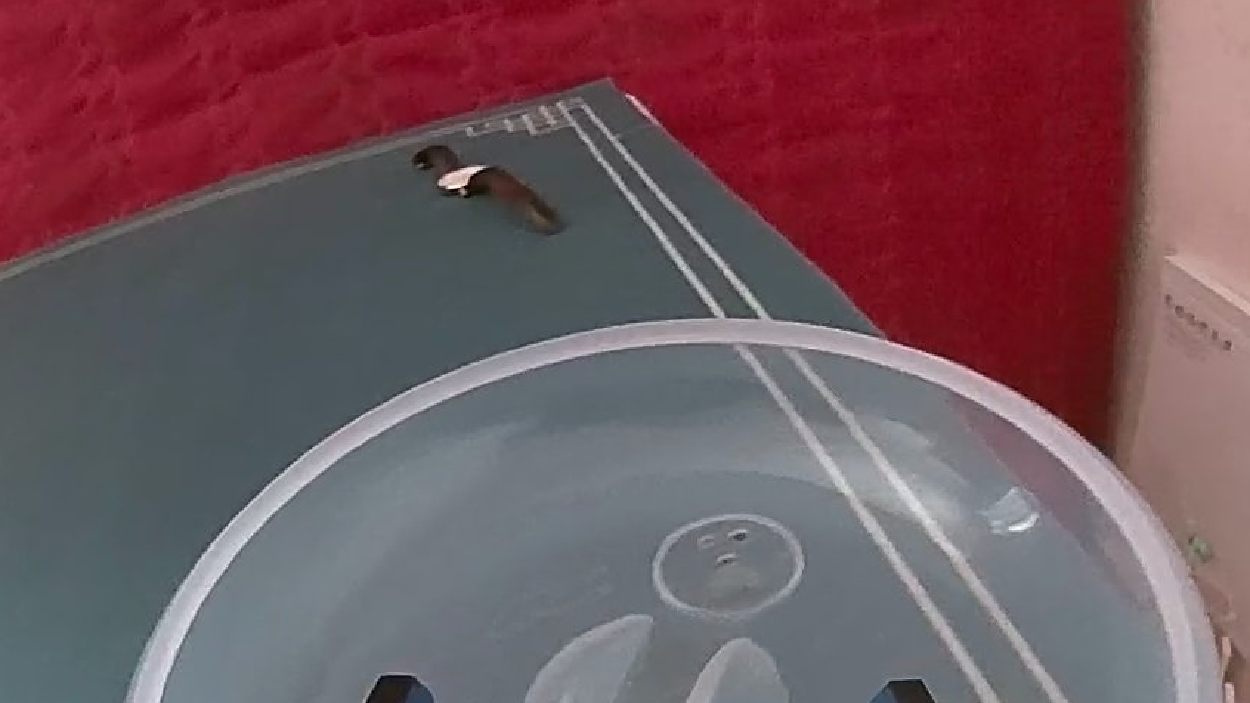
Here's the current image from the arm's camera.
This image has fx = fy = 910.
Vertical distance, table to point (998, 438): 0.029 m.
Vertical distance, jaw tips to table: 0.059 m.
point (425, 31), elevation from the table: 0.068 m.
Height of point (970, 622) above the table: 0.000 m.
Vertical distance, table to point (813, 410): 0.018 m.
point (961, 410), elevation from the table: 0.030 m.
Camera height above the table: 0.165 m.
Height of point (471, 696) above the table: 0.000 m.
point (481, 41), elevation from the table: 0.051 m.
